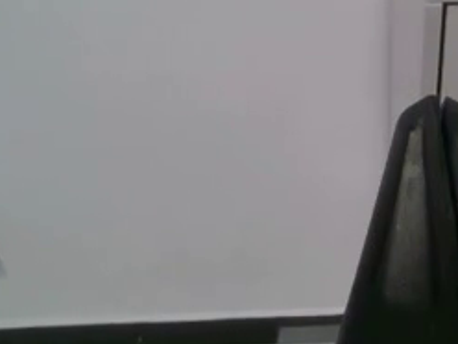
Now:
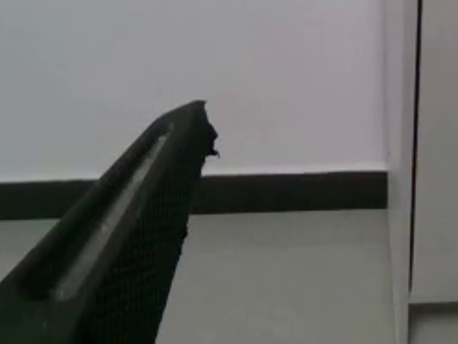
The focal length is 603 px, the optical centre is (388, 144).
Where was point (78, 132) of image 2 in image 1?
[110, 288]
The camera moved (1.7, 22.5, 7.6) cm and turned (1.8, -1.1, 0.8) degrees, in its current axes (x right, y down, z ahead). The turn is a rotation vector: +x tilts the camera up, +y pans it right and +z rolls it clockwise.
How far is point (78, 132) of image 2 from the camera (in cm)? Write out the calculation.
In image 1: (110, 288)
Lens distortion: small
With the camera's turn undone = (110, 288) rotated by (-1.8, 1.1, -0.8) degrees = (124, 311)
Disparity in y = 311 − 132 = 179 px
Pixels from centre = 311 − 144 = 167 px
Depth = (focal length × move down − pixels from centre × move ahead) / disparity = (603 × 22.5 − 167 × 7.6) / 179 = (13567.5 − 1269.2) / 179 = 12298.3 / 179 = 68.7 cm
